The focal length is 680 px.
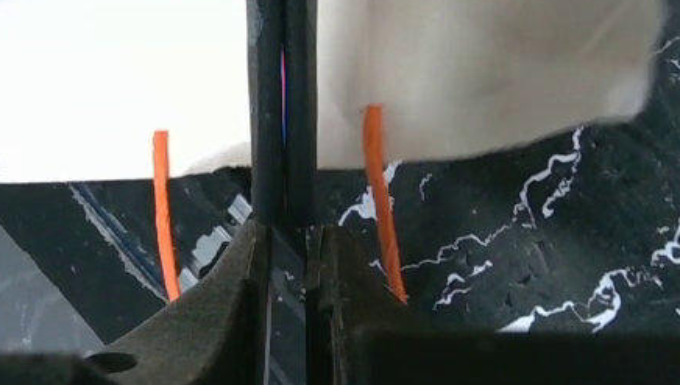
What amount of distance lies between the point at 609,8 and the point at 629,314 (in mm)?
90

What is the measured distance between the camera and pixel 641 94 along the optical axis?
0.611ft

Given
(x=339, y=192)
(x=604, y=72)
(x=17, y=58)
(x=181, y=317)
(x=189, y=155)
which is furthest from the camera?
(x=17, y=58)

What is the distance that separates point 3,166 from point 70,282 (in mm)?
63

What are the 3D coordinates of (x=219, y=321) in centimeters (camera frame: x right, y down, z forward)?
(-1.6, 1.7, 8.9)

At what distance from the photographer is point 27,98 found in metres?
0.29

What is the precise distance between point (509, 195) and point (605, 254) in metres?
0.03

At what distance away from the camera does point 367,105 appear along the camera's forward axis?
0.22 metres

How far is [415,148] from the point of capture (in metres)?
0.22

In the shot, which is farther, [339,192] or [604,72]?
[339,192]

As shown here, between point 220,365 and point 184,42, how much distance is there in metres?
0.20

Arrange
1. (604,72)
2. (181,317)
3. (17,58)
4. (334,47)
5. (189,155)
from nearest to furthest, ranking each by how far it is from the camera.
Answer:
(181,317)
(604,72)
(334,47)
(189,155)
(17,58)

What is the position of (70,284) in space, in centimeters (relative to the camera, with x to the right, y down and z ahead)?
(-12.8, 4.3, 32.1)

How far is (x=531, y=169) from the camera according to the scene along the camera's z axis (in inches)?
8.10

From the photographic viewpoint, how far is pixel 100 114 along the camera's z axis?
278 mm

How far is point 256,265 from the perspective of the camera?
0.373 ft

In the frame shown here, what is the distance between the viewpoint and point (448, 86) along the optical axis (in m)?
0.21

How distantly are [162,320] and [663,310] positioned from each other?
6.38 inches

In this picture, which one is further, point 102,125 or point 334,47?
point 102,125

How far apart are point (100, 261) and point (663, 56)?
0.792 ft

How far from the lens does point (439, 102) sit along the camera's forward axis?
0.693 ft

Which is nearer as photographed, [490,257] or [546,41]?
[546,41]

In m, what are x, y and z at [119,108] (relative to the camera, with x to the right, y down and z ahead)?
(-0.090, -0.034, 0.272)
